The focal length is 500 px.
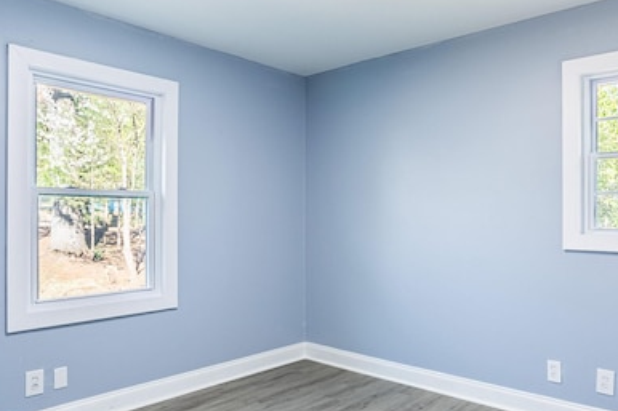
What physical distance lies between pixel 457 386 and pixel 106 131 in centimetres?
292

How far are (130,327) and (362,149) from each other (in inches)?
84.8

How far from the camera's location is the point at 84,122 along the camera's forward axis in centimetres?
329

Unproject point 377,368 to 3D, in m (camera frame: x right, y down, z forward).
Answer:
(0.55, 1.29, 3.86)

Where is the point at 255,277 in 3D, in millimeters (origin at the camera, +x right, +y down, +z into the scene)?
(-421, 589, 4079)

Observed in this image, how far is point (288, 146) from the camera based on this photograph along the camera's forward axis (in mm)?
4378

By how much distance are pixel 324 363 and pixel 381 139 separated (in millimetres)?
1949

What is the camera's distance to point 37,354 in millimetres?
2936

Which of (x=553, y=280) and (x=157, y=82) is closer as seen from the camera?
(x=553, y=280)

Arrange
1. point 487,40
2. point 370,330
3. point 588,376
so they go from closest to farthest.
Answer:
point 588,376, point 487,40, point 370,330

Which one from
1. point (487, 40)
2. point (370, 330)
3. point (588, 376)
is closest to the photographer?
point (588, 376)

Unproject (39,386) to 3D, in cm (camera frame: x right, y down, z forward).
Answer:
(-152, 103, 293)

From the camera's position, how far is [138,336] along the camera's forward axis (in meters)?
3.37

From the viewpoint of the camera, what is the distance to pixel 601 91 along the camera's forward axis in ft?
9.42

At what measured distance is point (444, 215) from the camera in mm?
3487

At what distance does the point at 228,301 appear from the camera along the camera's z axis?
3.88m

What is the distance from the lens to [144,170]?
3562mm

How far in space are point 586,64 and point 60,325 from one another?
3439mm

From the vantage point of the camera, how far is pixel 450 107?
3473mm

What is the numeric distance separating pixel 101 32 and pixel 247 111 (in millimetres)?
1171

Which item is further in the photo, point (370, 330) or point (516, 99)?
point (370, 330)

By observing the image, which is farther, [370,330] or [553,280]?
[370,330]

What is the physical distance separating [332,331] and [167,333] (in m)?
1.40
